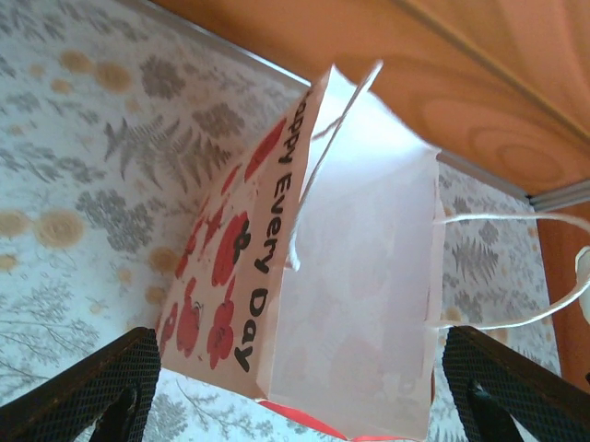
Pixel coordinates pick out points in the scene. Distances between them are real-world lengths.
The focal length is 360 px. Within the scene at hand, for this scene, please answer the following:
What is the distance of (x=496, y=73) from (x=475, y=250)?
33.5 cm

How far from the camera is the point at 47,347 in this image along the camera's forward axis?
0.330m

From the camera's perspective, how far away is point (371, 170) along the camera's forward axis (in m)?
0.288

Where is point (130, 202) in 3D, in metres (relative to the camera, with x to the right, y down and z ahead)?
(-0.186, -0.020, 0.403)

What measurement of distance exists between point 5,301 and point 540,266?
3.247 feet

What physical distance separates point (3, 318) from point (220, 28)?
46.3 cm

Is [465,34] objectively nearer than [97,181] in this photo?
No

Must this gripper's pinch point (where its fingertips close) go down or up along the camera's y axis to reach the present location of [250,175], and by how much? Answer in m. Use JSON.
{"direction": "up", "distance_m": 0.068}

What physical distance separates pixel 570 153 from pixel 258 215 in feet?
2.735

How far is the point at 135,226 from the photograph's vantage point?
399mm

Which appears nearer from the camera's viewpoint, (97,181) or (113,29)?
(97,181)

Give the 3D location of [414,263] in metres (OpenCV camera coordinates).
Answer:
(0.091, 0.033, 0.274)

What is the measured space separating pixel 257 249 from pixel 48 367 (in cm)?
26.3

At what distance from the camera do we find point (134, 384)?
0.271 feet

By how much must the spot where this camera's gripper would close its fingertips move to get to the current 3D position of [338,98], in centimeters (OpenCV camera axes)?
(2.7, -11.5, 14.5)

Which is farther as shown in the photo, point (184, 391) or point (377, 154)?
point (184, 391)

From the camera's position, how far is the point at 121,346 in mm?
79

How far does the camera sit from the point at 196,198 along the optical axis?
446 mm

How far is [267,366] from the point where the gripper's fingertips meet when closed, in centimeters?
7.5

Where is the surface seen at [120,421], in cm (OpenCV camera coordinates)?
(-4.0, 4.6, 8.0)

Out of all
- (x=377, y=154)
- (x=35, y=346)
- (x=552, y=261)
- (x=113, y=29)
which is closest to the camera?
(x=377, y=154)

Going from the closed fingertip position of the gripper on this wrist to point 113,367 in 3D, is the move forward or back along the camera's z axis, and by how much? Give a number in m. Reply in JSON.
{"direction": "back", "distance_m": 0.022}

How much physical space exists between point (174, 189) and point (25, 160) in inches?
5.88

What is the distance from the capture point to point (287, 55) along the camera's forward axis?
22.90 inches

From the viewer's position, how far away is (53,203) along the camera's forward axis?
1.193 ft

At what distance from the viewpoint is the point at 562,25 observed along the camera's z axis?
1.636 ft

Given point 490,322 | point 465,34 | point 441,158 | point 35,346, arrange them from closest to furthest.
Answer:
point 35,346, point 465,34, point 490,322, point 441,158
